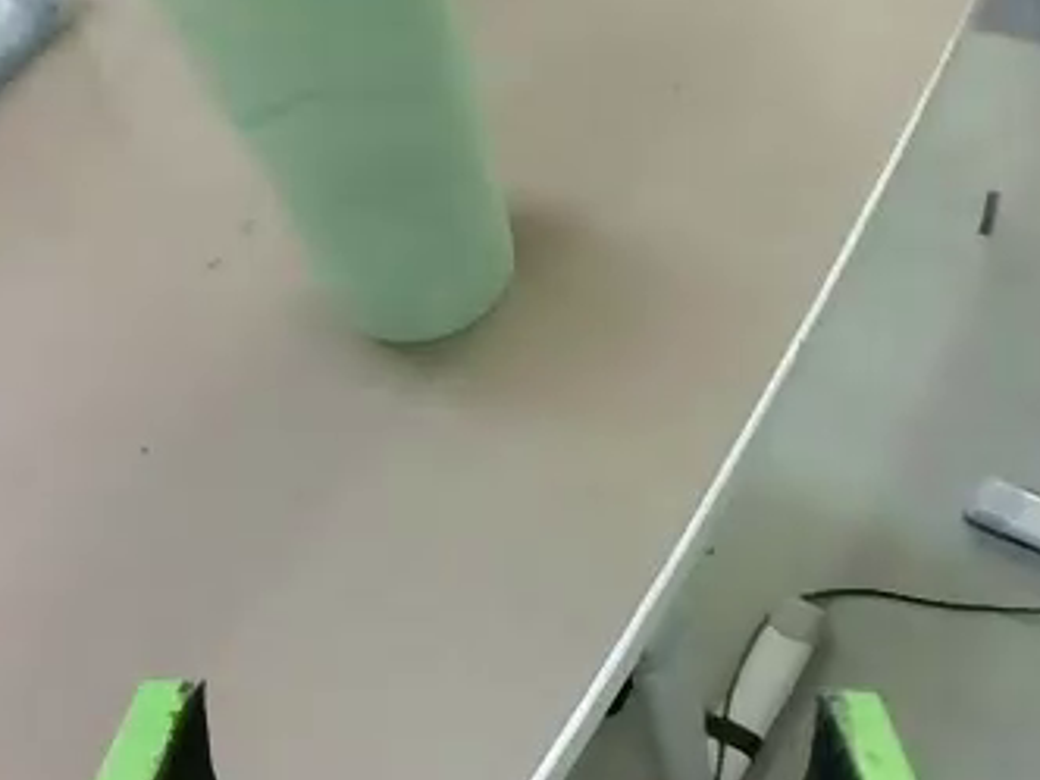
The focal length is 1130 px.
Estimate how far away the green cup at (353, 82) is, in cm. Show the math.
Actual size ≈ 7.1 cm
Edges: (223, 112), (467, 57)
Size in the image = √((467 − 223)² + (112 − 57)²) = 250 px
Depth = focal length × actual size ÷ size in the image = 1130 × 7.1 ÷ 250 = 32.1 cm
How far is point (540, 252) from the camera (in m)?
0.404
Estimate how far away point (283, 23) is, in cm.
27.7
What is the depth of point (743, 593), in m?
1.250
